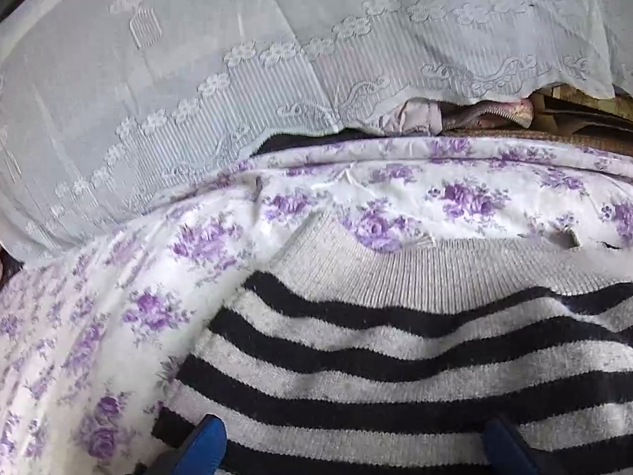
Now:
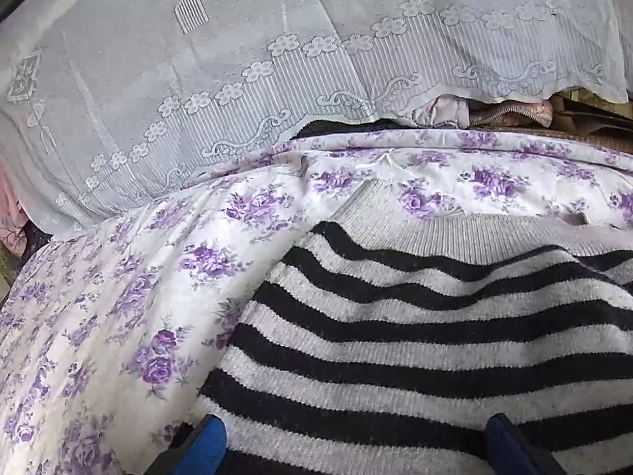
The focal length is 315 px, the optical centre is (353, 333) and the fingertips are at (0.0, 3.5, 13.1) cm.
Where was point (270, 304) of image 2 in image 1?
[194, 384]
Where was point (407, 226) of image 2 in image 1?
[360, 266]
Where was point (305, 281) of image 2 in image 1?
[234, 351]
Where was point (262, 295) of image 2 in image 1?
[186, 372]
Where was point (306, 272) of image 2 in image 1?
[235, 339]
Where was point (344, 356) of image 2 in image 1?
[278, 445]
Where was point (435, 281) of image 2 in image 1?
[389, 343]
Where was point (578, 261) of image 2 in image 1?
[568, 312]
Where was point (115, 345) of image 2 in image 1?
[65, 407]
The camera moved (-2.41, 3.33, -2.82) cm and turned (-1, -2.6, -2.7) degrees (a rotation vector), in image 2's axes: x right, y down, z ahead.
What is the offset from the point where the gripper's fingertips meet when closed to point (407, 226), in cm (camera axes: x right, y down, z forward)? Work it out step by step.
Same point in image 1: (360, 266)
Lens distortion: too large to triangulate
Estimated depth ≈ 21.5 cm
Right of the camera ≈ 3.9 cm
Down from the camera ≈ -7.7 cm
Offset = (right, down, depth) - fingertips = (3.9, -7.7, 21.5) - (0.0, 3.5, 13.1) = (3.9, -11.2, 8.4) cm
Would the fingertips close on that exact spot? no
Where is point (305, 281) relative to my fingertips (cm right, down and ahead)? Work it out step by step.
Same point in image 1: (234, 351)
Lens distortion: small
With the camera's turn undone = (234, 351) rotated by (1, 2.6, 2.7) degrees = (250, 340)
Shift in y = 340 - 281 = 59 px
Pixels from centre = 340 - 333 = 7 px
Depth = (focal length · move down - pixels from centre · move ahead) / shift = (315 · 3.33 - 7 · (-2.82)) / 59 = (1048.95 - (-19.74)) / 59 = 1068.69 / 59 = 18.1 cm
Right of the camera = (x - centre x) · depth / focal length = (305 - 353) · 18.1 / 315 = -2.8 cm
Down from the camera = (y - centre y) · depth / focal length = (281 - 333) · 18.1 / 315 = -3.0 cm
Offset = (right, down, depth) - fingertips = (-2.8, -3.0, 18.1) - (0.0, 3.5, 13.1) = (-2.8, -6.5, 5.0) cm
Would the fingertips close on that exact spot? no
